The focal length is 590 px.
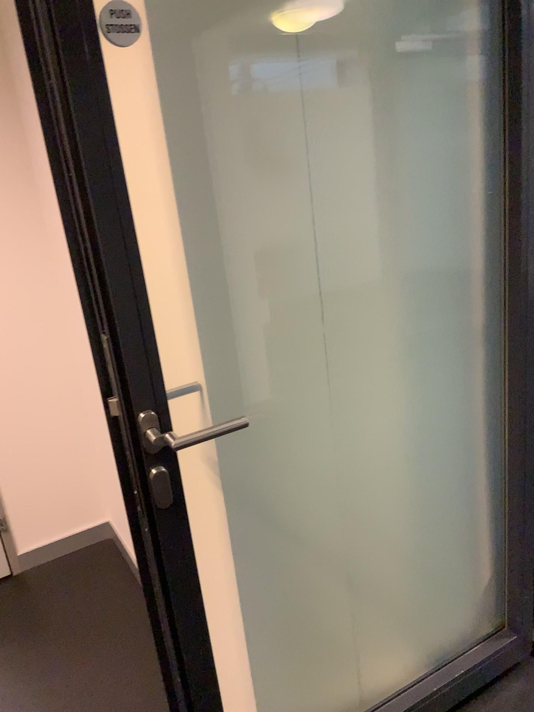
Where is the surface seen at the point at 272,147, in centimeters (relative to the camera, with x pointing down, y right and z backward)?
(-37, 1, -110)

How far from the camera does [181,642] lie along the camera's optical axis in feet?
3.56

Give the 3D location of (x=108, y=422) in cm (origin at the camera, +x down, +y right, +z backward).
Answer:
(13, -27, -102)

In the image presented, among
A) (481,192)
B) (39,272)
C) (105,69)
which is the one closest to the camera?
(105,69)

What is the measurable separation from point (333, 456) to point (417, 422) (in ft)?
0.82

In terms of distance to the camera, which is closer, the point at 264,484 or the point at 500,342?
the point at 264,484

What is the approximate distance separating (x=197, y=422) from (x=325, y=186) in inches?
20.9

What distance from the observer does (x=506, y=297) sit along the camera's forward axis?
4.68 ft

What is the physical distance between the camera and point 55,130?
0.85 meters

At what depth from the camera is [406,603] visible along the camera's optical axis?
154 cm

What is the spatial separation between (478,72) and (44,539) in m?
2.31

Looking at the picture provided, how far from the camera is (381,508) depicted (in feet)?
4.68

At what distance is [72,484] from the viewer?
8.19 feet

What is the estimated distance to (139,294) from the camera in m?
0.91

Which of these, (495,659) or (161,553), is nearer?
(161,553)

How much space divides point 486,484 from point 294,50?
118 cm

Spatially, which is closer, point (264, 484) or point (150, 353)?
point (150, 353)

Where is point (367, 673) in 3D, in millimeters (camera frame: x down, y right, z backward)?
(830, 259, -1510)

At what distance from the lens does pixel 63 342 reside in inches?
92.1

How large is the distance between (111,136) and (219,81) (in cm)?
28

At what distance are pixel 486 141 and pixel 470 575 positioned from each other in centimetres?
114

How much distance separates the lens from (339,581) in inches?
54.9

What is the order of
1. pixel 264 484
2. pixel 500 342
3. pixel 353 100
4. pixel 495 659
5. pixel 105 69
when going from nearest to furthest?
pixel 105 69 < pixel 353 100 < pixel 264 484 < pixel 500 342 < pixel 495 659
